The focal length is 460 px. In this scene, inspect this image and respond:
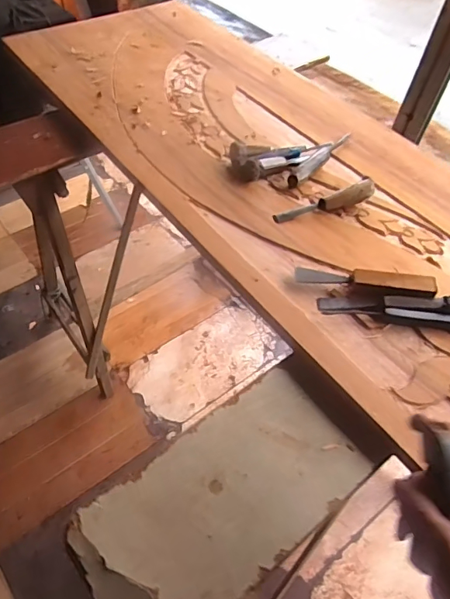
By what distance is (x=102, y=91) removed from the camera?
111.3 centimetres

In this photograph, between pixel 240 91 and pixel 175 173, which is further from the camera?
pixel 240 91

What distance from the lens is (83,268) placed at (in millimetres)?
1944

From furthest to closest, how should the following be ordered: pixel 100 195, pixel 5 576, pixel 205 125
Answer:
1. pixel 100 195
2. pixel 5 576
3. pixel 205 125

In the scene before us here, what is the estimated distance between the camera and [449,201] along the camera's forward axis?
3.141ft

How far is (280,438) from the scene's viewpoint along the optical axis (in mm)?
634

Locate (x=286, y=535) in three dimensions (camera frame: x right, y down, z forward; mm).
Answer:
(74, 286, 551)

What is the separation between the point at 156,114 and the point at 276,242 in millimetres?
453

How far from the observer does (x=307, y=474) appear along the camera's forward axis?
606 millimetres

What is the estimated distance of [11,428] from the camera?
1506 millimetres

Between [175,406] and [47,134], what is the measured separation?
3.195ft

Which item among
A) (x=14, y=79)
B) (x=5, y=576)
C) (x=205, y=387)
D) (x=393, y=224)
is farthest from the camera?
(x=205, y=387)

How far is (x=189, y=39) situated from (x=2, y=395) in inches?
51.44

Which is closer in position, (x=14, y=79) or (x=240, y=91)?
(x=240, y=91)

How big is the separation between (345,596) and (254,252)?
3.501ft

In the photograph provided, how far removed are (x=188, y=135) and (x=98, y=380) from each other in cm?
90.7

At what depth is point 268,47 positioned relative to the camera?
1.391 meters

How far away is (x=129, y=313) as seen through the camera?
181.3 centimetres

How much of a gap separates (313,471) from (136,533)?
0.241 m

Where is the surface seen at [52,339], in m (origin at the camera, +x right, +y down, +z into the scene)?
(-0.657, 0.154, 1.691)

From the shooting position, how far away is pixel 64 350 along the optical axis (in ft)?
5.476

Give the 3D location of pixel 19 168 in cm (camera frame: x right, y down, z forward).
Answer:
(-43.1, -27.4, 94.1)

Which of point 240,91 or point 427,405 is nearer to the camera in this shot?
point 427,405
